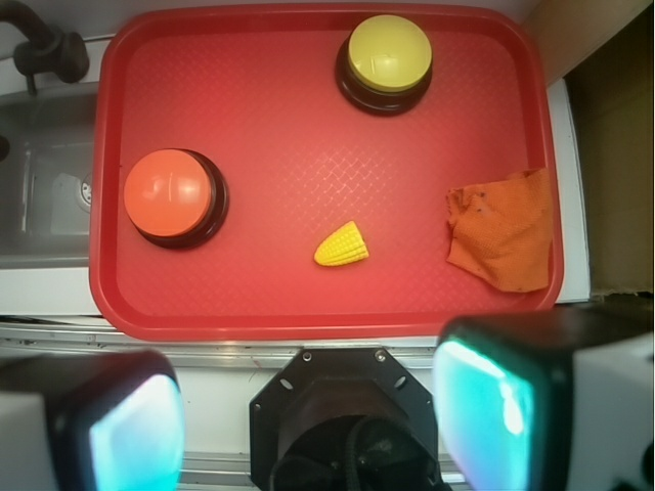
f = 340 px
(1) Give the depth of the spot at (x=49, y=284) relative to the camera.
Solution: 301 millimeters
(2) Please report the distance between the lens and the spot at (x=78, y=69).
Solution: 304 millimeters
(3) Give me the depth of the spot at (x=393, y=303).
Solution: 293 millimeters
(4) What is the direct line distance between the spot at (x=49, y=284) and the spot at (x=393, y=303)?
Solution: 318 millimeters
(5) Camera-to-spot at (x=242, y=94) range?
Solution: 308 millimeters
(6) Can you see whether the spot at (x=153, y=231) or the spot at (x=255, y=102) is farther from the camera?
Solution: The spot at (x=255, y=102)
